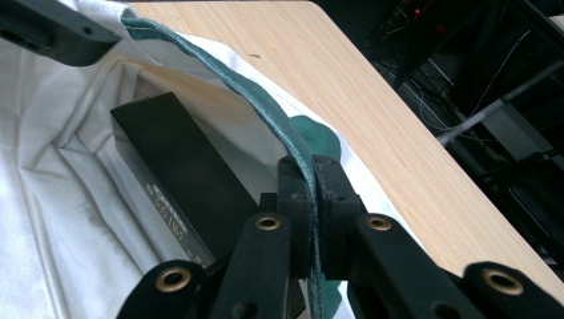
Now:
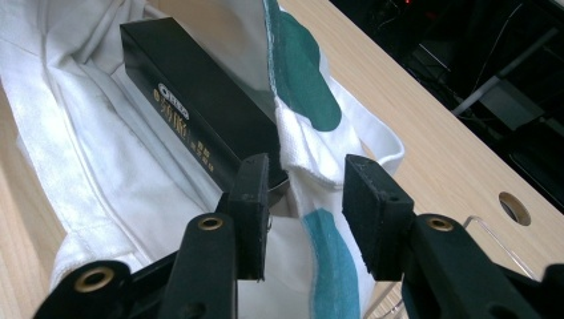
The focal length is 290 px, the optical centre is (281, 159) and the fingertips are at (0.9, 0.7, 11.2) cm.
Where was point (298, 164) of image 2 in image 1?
out of view
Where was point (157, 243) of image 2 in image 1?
out of view
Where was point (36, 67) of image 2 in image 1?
[5, 163]
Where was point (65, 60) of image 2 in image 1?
[42, 153]
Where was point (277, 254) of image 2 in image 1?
out of view
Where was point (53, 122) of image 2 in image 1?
[21, 246]
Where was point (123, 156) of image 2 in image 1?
[105, 280]
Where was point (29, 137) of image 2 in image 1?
out of view
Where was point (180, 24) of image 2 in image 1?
[178, 99]
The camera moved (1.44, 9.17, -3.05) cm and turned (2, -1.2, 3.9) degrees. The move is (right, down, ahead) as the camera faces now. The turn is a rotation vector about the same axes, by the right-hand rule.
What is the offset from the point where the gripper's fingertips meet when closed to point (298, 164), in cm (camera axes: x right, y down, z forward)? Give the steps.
Same point in image 1: out of view, so can't triangulate
Estimated depth: about 11.7 cm
Right of the camera = (x - centre x) * depth / focal length = (298 - 281) * 11.7 / 290 = 0.7 cm
Down from the camera = (y - centre y) * depth / focal length = (164 - 159) * 11.7 / 290 = 0.2 cm
From the fingertips = (right, down, depth) - fingertips = (0.7, 0.2, 11.7) - (0.9, 0.7, 11.2) = (-0.2, -0.5, 0.5) cm
Between the fingers? maybe
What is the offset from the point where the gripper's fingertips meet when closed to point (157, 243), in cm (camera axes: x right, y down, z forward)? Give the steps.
Same point in image 1: out of view, so can't triangulate
Estimated depth: about 18.9 cm
Right of the camera = (x - centre x) * depth / focal length = (157 - 281) * 18.9 / 290 = -8.1 cm
Down from the camera = (y - centre y) * depth / focal length = (243 - 159) * 18.9 / 290 = 5.5 cm
From the fingertips = (right, down, depth) - fingertips = (-8.1, 5.5, 18.9) - (0.9, 0.7, 11.2) = (-9.0, 4.8, 7.7) cm
Between the fingers? no
